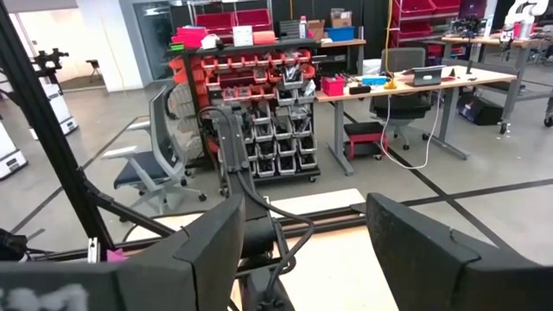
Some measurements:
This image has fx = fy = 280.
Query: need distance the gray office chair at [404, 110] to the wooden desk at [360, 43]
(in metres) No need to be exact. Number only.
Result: 2.34
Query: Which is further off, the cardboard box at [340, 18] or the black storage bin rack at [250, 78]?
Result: cardboard box
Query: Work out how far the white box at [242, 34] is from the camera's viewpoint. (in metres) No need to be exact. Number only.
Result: 2.16
